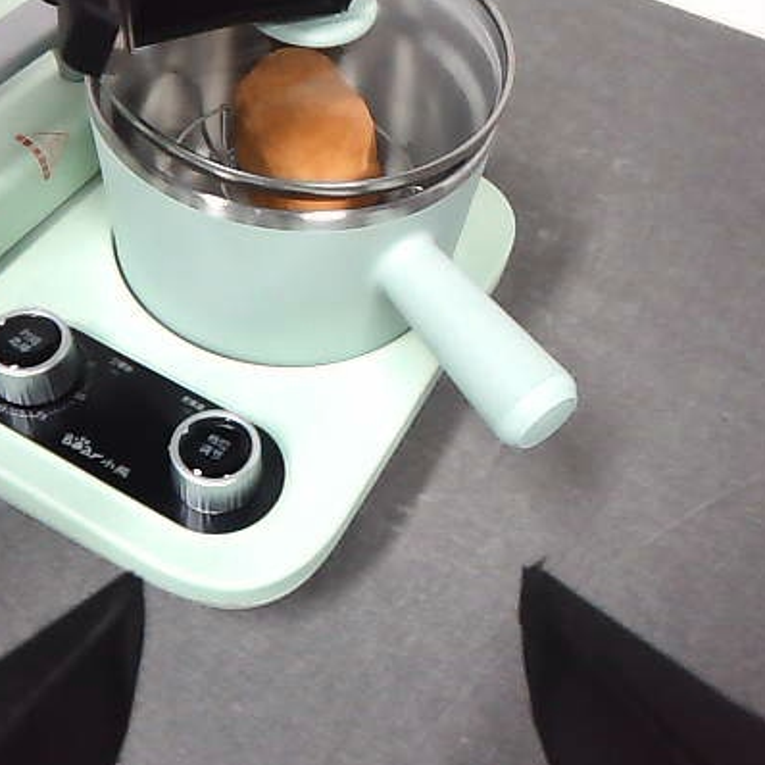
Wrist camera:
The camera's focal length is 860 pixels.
The potato: lateral and vertical shift needed to align the TCP, in cm? Roughly is fine.
left by 1 centimeter, up by 5 centimeters

What is the forward (approach-axis) distance from the jaw tips to the potato, in cm? Roughly is fine.
23 centimeters

